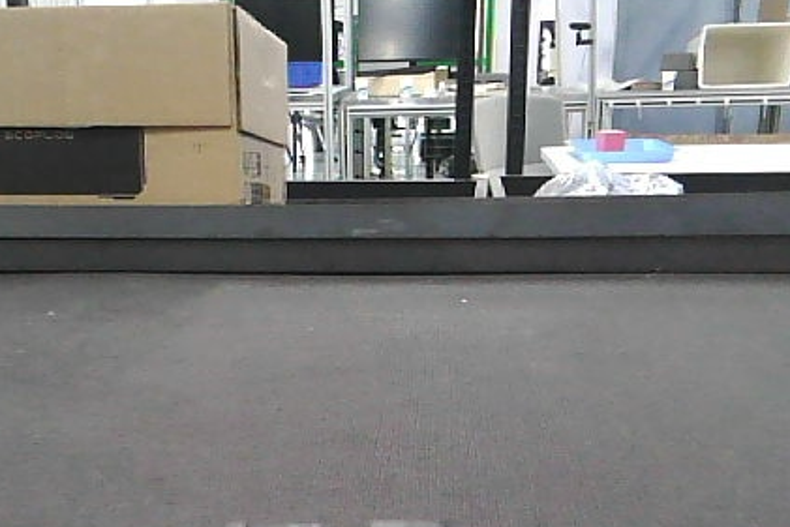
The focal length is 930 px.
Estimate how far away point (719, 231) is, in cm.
93.8
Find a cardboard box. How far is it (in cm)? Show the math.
Pixel: (25, 105)
Edges: (62, 8), (62, 201)
Span in the image = 201 − 8 = 193 px
Actual span ≈ 20.7 cm
Depth = focal length × actual span ÷ span in the image = 930 × 20.7 ÷ 193 = 99.7 cm
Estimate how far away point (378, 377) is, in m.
0.70
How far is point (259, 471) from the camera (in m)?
0.55
